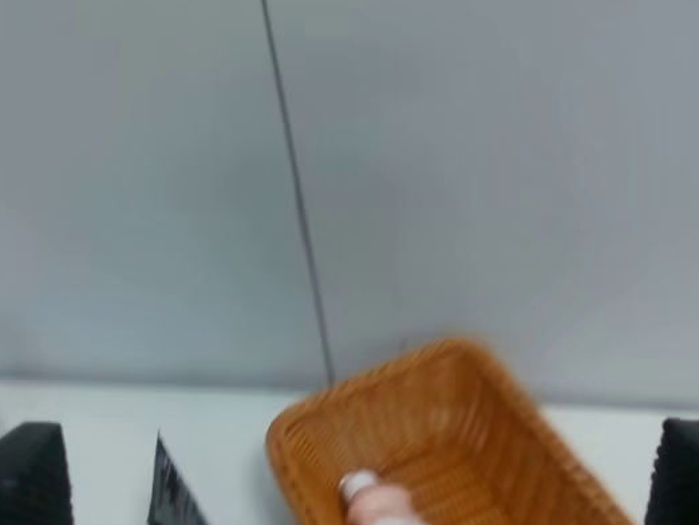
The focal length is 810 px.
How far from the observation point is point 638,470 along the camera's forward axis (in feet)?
2.22

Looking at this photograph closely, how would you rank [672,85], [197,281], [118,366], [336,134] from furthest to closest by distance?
[118,366] → [197,281] → [336,134] → [672,85]

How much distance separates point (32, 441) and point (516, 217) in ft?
1.63

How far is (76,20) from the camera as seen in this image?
1.705 feet

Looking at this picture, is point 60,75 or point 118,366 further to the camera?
point 118,366

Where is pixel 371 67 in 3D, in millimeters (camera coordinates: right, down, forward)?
(14, -121, 508)

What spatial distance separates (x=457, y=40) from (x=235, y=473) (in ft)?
1.37

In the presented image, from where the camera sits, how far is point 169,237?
0.64 m

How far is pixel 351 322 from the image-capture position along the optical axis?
2.218 ft

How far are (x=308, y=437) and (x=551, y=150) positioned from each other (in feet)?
0.90

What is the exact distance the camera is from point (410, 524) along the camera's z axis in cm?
57.0

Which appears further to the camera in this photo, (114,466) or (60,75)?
(114,466)

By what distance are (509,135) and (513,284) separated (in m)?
0.14

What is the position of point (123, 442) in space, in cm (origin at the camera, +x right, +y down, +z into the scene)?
(-20.4, 16.3, 73.9)

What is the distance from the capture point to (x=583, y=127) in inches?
20.31

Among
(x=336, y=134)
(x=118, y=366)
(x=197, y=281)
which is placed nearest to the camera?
(x=336, y=134)

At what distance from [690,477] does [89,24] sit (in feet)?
1.62

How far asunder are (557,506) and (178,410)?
36.8cm

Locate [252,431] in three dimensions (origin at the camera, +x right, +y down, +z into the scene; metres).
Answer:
(-0.088, 0.154, 0.741)

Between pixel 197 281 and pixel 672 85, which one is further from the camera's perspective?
pixel 197 281

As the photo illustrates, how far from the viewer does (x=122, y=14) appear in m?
0.51

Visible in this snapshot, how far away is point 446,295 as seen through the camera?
63.7 centimetres

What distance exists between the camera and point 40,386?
0.80m
